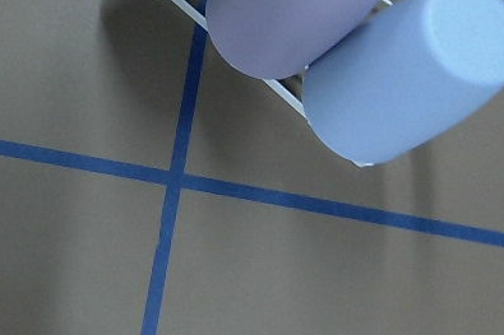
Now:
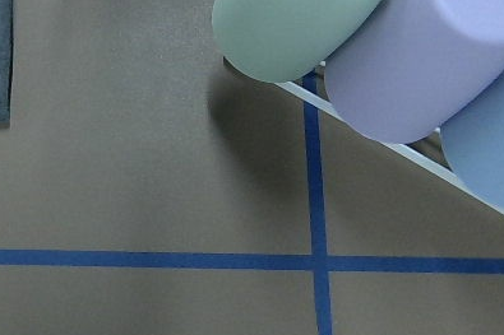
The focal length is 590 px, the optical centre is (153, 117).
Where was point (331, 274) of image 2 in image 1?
[183, 191]
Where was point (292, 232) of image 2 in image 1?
[156, 146]
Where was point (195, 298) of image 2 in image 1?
[50, 192]
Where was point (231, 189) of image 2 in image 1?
[106, 95]
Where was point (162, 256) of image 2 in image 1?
[25, 148]
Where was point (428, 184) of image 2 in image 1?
[293, 122]
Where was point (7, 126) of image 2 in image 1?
out of view
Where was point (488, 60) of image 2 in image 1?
[339, 9]
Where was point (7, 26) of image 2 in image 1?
out of view
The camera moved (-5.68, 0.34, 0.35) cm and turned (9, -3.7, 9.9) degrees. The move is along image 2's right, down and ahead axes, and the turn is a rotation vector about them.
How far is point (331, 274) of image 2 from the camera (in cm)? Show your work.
In image 1: (183, 191)
Lens distortion: small
Corrected for the turn = (183, 191) rotated by (-9, 3.7, -9.9) degrees = (244, 278)
Shift in x = 244 - 331 = -87 px
Pixels from centre = 244 - 153 = 91 px
Depth = (focal length · move right - pixels from centre · move ahead) / shift = (590 · (-5.68) - 91 · 0.35) / (-87) = (-3351.2 - 31.85) / (-87) = -3383.05 / (-87) = 38.9 cm
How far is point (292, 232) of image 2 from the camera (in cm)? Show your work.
In image 1: (156, 146)
Lens distortion: small
Corrected for the turn = (156, 146) rotated by (-9, 3.7, -9.9) degrees = (208, 236)
Shift in x = 208 - 292 = -84 px
Pixels from centre = 208 - 153 = 55 px
Depth = (focal length · move right - pixels from centre · move ahead) / shift = (590 · (-5.68) - 55 · 0.35) / (-84) = (-3351.2 - 19.25) / (-84) = -3370.45 / (-84) = 40.1 cm
